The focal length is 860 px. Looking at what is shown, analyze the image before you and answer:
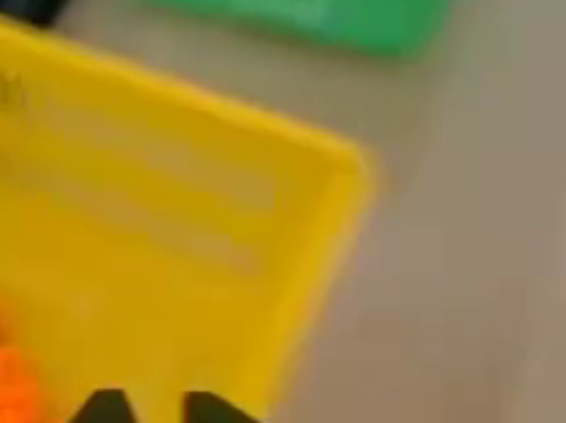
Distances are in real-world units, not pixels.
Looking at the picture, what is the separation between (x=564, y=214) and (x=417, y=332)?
0.176 feet

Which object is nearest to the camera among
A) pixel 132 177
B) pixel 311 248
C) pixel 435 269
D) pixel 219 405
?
pixel 219 405

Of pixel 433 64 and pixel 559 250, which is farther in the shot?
pixel 433 64

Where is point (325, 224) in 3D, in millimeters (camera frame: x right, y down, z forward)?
(7, 3, 176)

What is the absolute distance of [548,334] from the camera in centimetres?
22.6

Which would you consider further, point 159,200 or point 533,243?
point 533,243

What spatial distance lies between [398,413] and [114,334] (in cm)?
7.0

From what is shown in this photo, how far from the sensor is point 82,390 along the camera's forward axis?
0.655 feet

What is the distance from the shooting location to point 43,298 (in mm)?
212

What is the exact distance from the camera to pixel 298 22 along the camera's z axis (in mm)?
267

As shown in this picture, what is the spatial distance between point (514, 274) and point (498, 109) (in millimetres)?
53

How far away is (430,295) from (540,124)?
0.212 ft

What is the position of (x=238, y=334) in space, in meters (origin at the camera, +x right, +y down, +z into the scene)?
(-0.011, 0.030, 0.211)

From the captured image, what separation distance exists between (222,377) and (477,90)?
117 mm

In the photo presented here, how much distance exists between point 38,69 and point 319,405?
104 mm

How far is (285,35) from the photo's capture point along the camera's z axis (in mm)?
273

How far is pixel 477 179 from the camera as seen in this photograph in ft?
0.819

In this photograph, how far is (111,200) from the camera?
217mm

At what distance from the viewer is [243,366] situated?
0.201 m

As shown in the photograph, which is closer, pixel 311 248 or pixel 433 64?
pixel 311 248

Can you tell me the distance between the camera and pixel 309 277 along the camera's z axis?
0.169 m

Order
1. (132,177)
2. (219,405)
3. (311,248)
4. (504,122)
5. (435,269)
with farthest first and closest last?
1. (504,122)
2. (435,269)
3. (132,177)
4. (311,248)
5. (219,405)

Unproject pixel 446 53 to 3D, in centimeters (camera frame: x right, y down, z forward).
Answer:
(4.5, -4.5, 27.4)
